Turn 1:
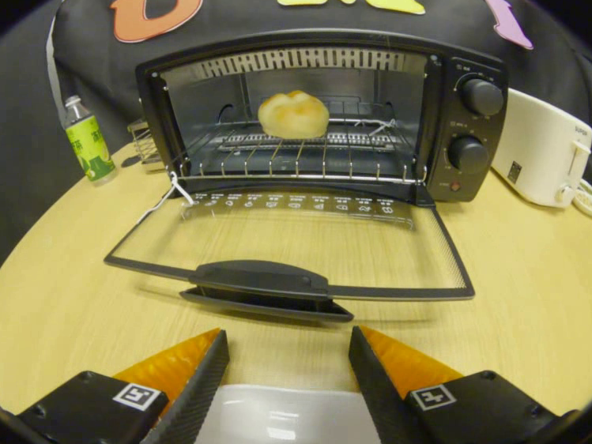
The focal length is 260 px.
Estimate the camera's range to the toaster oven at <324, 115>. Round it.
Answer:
22 cm.
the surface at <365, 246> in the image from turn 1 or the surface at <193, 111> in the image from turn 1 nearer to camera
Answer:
The surface at <365, 246> in the image from turn 1.
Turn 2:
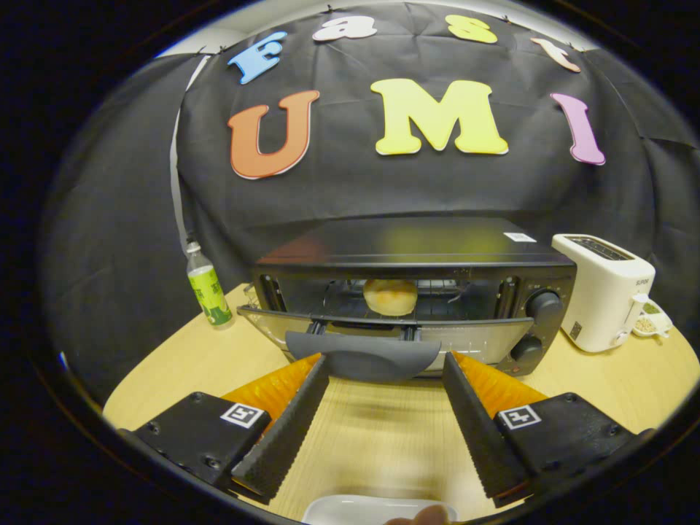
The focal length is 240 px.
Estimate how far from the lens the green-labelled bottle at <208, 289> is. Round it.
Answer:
42 cm.
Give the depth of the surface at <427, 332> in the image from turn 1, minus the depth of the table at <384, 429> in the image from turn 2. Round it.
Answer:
-6 cm.
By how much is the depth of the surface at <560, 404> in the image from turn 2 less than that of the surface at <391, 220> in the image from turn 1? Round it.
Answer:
19 cm.
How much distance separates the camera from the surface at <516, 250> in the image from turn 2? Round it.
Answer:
19 cm.
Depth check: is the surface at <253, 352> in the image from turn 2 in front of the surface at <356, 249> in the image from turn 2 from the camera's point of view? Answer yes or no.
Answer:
No.
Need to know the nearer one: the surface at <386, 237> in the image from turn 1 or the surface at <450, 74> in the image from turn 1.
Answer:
The surface at <450, 74> in the image from turn 1.
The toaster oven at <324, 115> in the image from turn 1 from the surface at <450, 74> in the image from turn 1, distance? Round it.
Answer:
13 cm.
